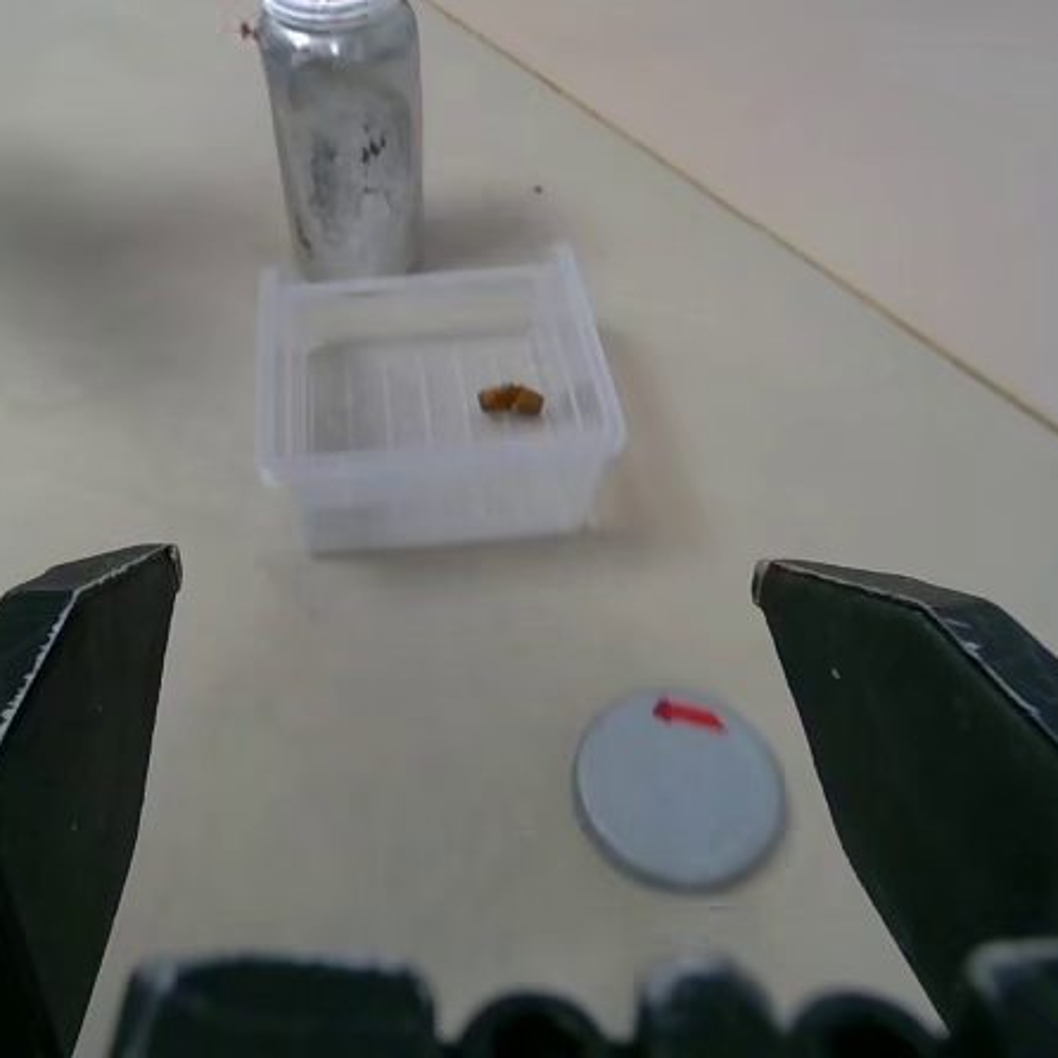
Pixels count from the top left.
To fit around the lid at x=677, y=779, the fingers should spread 5.1 cm.
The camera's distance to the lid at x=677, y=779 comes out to 23.2 cm.
